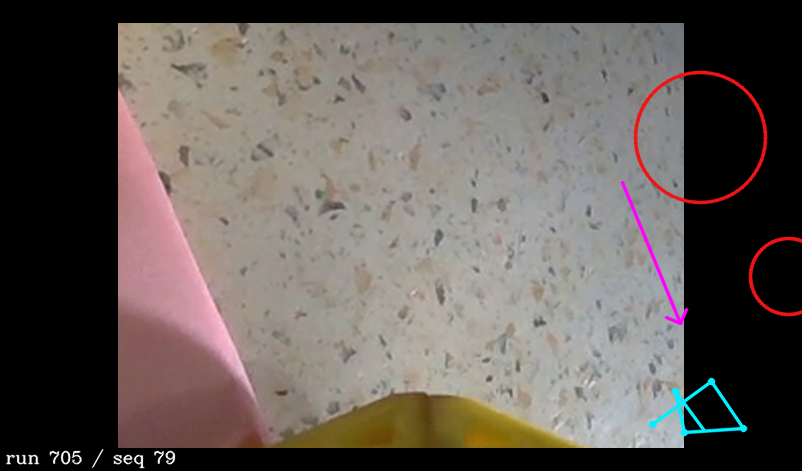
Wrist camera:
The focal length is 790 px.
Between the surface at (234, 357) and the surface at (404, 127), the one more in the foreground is the surface at (234, 357).
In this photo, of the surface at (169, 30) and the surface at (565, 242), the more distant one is the surface at (565, 242).
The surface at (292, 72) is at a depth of 10.5 cm.
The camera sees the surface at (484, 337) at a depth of 12.1 cm.
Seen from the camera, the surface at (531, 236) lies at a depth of 13.3 cm.
